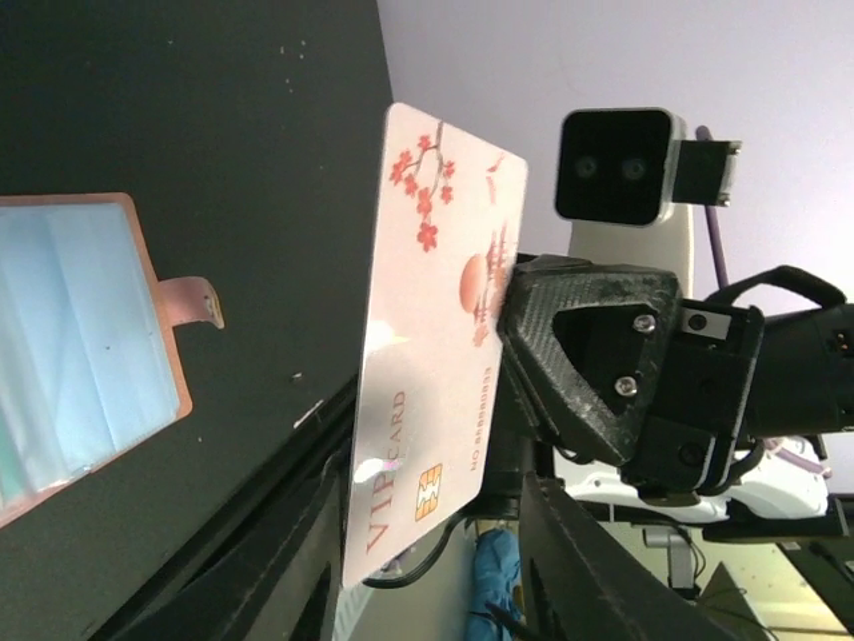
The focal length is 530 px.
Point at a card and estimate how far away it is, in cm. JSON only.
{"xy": [451, 190], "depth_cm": 9.8}
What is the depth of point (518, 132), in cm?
65.5
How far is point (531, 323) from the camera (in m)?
0.127
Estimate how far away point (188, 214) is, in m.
0.267
